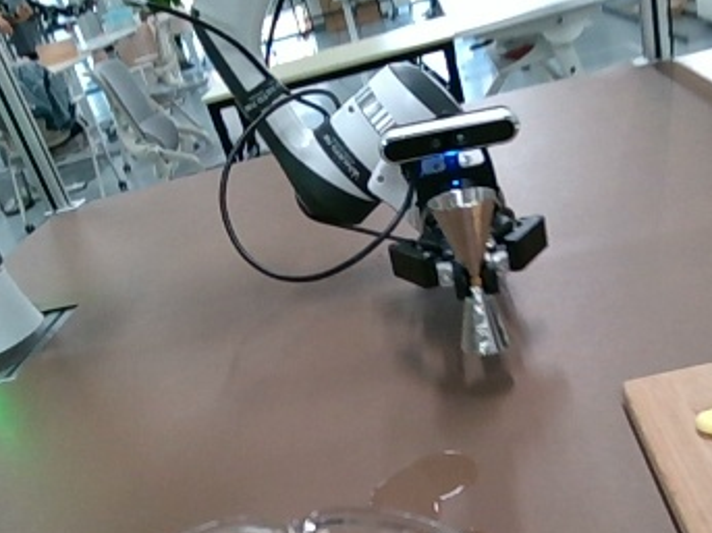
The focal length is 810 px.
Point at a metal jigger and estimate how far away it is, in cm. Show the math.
Location: (463, 210)
Edges: (462, 190), (473, 353)
Size in the image = sqrt((473 - 462)**2 + (353 - 190)**2) = 163 px
Physical size ~ 11.8 cm
Depth = focal length * physical size / size in the image = 810 * 11.8 / 163 = 58.6 cm
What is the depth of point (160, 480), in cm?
63.3
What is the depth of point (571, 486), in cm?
51.0
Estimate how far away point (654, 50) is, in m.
1.408
